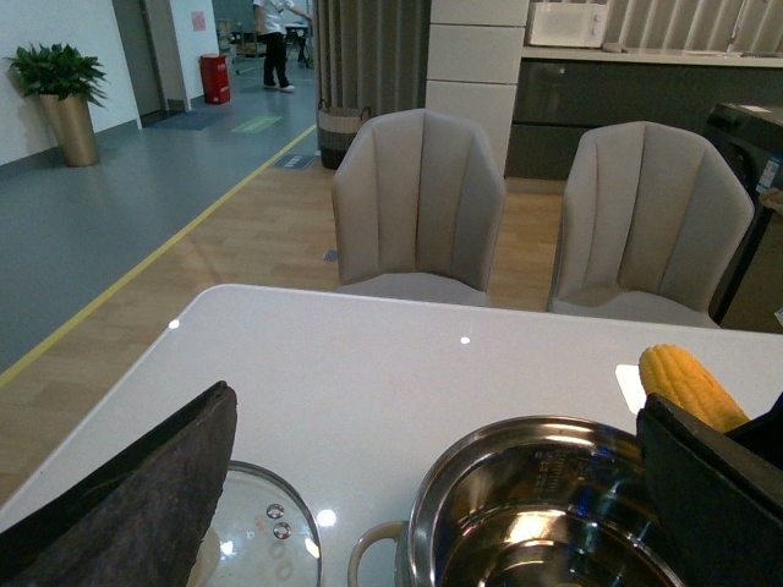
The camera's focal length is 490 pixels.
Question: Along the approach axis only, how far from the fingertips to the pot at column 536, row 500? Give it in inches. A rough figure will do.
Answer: ~7 in

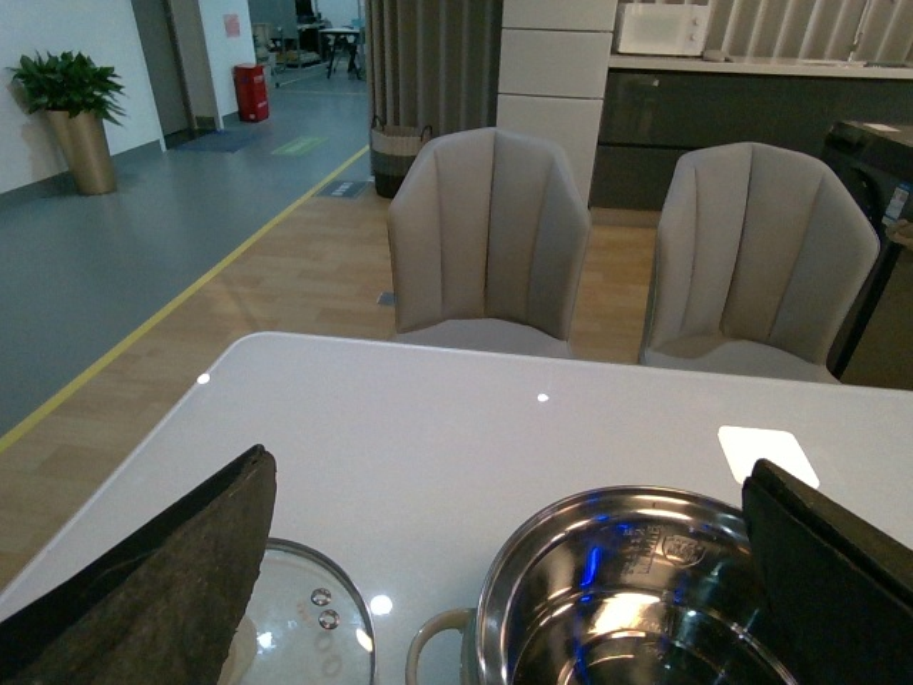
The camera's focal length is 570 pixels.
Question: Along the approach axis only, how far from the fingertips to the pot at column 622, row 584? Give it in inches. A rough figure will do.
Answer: ~7 in

